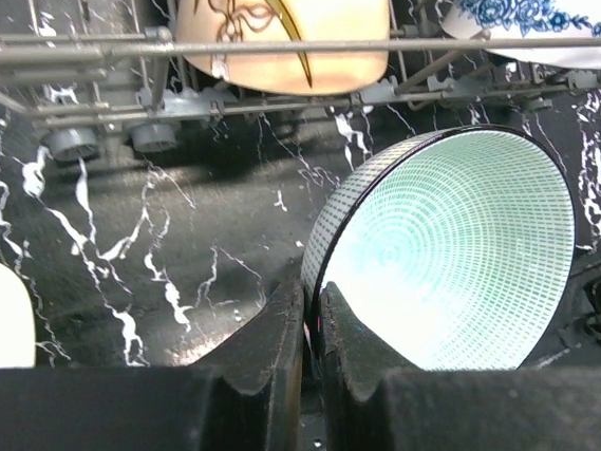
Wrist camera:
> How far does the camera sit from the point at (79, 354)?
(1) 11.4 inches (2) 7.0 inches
1
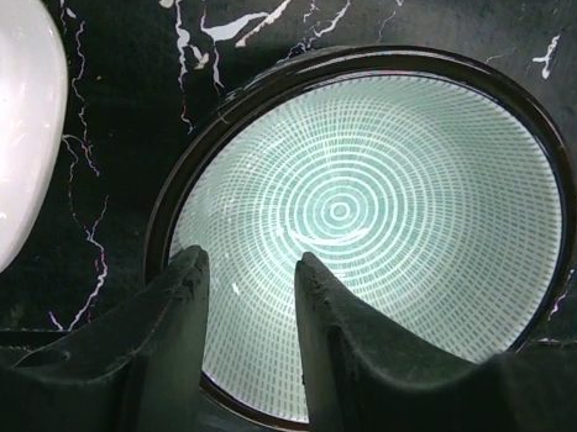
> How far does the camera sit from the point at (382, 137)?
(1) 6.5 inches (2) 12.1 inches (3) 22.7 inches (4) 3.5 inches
1
